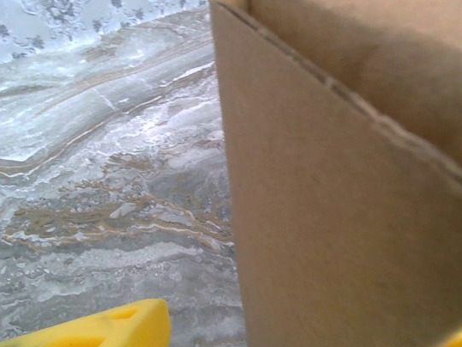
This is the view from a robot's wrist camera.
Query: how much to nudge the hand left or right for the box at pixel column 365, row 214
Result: 1.4 cm right.
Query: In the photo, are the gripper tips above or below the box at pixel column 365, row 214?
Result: Below.
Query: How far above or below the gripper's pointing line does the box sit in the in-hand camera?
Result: 4.8 cm up.
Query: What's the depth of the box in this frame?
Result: 4.9 cm.
